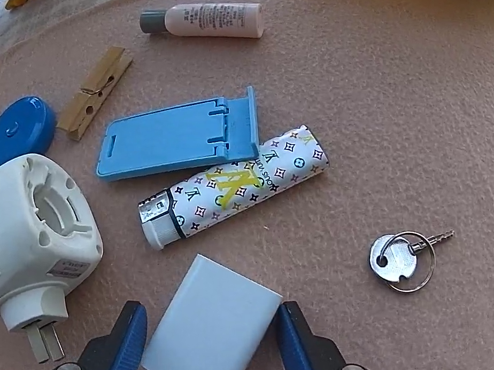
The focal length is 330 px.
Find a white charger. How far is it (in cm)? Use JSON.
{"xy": [213, 326], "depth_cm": 10.8}
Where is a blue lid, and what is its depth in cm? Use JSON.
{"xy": [22, 128], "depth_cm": 16.5}
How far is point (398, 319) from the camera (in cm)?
11.5
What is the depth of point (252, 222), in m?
0.14
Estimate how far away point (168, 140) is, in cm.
14.5
